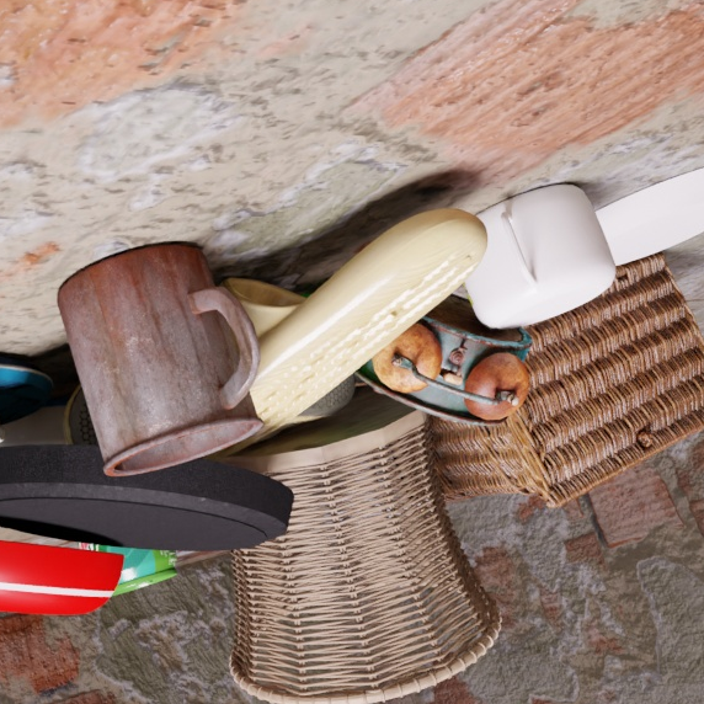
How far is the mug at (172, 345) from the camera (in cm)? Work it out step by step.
Edges: (136, 247), (196, 460)
Real span across the view ≈ 11.9 cm
Span in pixels = √((196 - 136)² + (460 - 247)²) = 221 px
Focal length ≈ 1130 px
Depth = focal length × real span / span in pixels = 1130 × 11.9 / 221 = 60.8 cm
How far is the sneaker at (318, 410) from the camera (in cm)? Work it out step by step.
Edges: (64, 417), (348, 403)
Real span across the view ≈ 21.0 cm
Span in pixels = √((348 - 64)² + (417 - 403)²) = 284 px
Depth = focal length × real span / span in pixels = 1130 × 21.0 / 284 = 83.6 cm
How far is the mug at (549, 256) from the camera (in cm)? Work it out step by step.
Edges: (464, 287), (603, 232)
Real span across the view ≈ 9.8 cm
Span in pixels = √((603 - 464)² + (287 - 232)²) = 149 px
Depth = focal length × real span / span in pixels = 1130 × 9.8 / 149 = 74.3 cm
